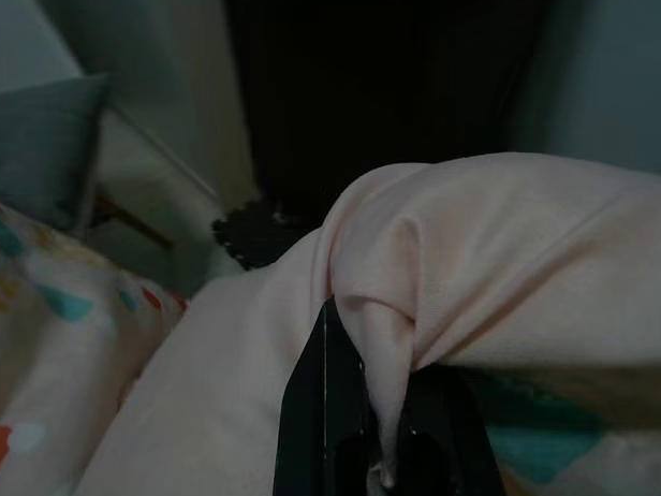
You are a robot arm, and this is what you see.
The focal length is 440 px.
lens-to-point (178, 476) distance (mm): 104
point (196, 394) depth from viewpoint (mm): 122
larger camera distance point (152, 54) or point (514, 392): point (152, 54)
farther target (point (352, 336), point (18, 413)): point (18, 413)
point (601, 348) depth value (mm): 65
